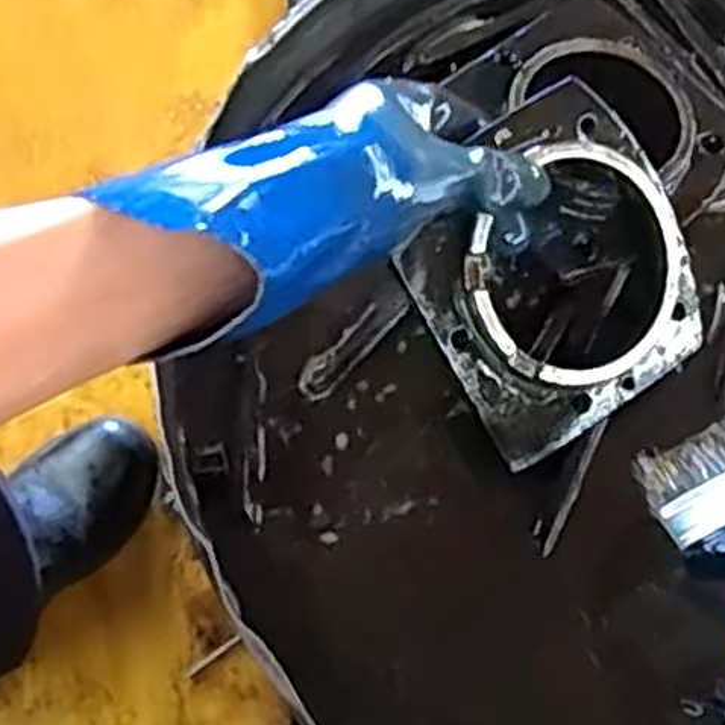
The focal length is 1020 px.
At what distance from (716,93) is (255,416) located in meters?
0.330

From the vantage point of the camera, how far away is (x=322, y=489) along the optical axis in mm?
531

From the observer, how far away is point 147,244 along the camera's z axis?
39.0cm

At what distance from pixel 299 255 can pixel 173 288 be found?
5.1 cm

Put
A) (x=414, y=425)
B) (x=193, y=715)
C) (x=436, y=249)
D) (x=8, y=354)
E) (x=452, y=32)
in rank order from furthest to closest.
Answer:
(x=193, y=715)
(x=452, y=32)
(x=414, y=425)
(x=436, y=249)
(x=8, y=354)

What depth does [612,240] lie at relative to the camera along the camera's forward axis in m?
0.546

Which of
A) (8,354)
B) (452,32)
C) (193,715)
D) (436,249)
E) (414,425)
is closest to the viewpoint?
(8,354)

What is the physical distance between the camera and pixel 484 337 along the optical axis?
0.493m

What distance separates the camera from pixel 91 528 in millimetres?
859

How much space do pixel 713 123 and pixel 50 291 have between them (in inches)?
15.27

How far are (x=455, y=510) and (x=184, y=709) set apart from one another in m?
0.427

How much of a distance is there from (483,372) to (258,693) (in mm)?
460

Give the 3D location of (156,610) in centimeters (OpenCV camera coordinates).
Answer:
(-17.1, 21.0, 87.3)

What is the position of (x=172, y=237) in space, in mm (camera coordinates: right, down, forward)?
(-70, -47, 393)

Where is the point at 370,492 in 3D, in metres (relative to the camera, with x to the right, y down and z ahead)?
(0.005, 0.068, 0.528)

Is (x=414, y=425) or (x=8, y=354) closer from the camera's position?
(x=8, y=354)

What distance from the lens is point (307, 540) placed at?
0.517 metres

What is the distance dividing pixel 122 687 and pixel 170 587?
3.45 inches

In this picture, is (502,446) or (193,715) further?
(193,715)

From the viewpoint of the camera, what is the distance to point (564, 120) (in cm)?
51.0

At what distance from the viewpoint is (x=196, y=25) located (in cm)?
115.6

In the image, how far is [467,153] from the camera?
1.476 feet

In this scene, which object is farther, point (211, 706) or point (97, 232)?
point (211, 706)
